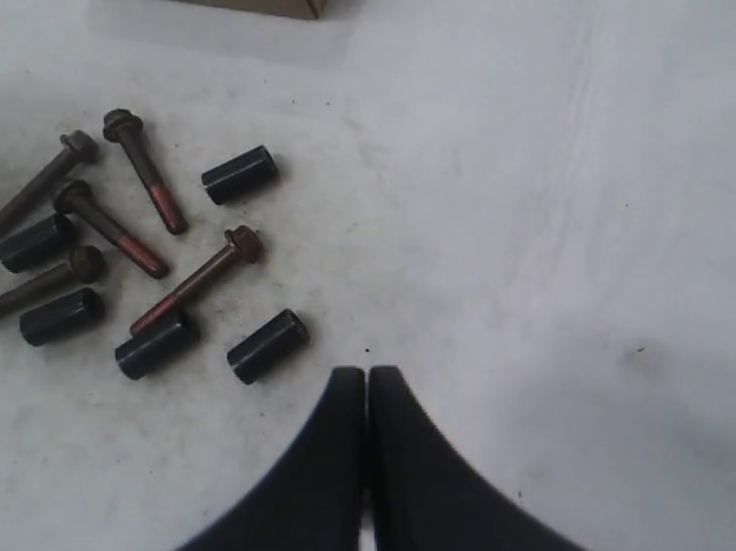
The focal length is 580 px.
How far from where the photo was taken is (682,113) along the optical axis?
25.5 cm

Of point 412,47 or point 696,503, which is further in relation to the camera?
point 412,47

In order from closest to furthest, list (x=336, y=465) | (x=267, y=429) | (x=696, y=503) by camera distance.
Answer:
(x=336, y=465)
(x=696, y=503)
(x=267, y=429)

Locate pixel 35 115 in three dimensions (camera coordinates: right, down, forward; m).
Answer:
(-0.185, -0.089, 0.321)

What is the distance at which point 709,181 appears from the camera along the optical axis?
246mm

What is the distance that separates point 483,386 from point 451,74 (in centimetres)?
14.9

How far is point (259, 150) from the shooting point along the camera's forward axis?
276 millimetres

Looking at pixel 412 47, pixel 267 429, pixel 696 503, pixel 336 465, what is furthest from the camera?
pixel 412 47

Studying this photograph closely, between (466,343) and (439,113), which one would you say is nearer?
(466,343)

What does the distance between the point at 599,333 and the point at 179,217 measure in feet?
0.659

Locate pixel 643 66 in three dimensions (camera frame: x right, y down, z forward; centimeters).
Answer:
(12.6, -9.5, 26.3)

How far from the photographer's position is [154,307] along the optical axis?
0.274 metres

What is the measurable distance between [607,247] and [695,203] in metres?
0.041

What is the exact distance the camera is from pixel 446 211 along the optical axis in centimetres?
26.6

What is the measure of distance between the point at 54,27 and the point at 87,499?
0.853ft

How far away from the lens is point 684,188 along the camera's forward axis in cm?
24.8

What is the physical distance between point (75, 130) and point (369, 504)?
0.908 ft

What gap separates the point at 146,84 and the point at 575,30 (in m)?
0.223

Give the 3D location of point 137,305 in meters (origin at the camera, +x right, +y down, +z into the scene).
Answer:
(-0.113, 0.015, 0.285)

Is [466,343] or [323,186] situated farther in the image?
[323,186]

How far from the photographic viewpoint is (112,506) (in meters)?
0.266

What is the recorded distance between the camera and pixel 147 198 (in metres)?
0.297

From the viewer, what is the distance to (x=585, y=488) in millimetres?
231
